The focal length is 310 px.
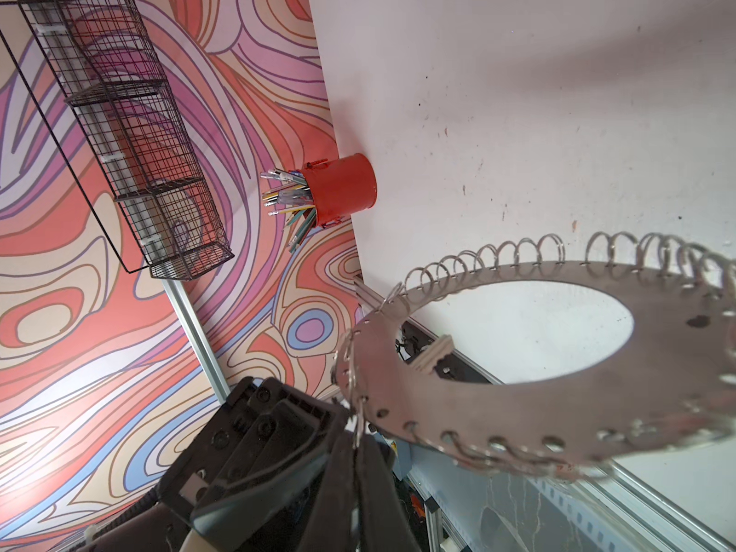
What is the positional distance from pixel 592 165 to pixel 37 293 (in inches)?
29.31

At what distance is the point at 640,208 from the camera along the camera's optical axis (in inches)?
9.00

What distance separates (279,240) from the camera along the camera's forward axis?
651 millimetres

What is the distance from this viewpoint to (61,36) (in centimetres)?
40.2

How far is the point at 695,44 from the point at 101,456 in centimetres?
92.8

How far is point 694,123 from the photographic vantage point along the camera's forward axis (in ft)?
0.631

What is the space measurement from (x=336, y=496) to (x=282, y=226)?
62.1 centimetres

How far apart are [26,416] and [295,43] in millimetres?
779

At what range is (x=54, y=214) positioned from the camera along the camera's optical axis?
0.455 metres

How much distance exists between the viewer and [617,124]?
224 millimetres

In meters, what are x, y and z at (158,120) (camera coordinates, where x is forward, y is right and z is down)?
(0.494, -0.347, -0.240)

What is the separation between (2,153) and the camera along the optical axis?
41.2 cm

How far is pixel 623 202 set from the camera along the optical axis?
0.236m

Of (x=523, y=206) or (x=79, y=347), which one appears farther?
(x=79, y=347)

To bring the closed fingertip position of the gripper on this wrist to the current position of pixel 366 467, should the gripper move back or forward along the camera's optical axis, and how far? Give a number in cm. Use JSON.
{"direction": "back", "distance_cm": 1.7}

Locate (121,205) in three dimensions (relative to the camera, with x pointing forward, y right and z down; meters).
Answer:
(0.478, -0.397, -0.105)

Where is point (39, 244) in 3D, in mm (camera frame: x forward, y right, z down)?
(456, -512, -45)

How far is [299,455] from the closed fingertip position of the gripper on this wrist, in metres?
0.041

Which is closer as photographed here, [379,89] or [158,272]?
[379,89]

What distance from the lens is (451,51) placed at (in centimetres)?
31.6

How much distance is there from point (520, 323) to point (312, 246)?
0.460m

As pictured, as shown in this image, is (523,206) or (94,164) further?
(94,164)

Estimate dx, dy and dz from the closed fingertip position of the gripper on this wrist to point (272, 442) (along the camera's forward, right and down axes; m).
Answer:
(0.050, -0.042, 0.023)

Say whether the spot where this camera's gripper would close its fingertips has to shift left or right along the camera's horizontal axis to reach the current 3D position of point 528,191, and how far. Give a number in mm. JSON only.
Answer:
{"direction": "right", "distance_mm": 153}

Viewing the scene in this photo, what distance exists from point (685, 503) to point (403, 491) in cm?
78.2

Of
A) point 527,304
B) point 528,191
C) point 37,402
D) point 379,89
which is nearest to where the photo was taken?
point 528,191

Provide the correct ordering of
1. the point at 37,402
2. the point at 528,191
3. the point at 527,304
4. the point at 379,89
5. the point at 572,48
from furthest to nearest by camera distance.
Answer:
the point at 37,402
the point at 379,89
the point at 527,304
the point at 528,191
the point at 572,48
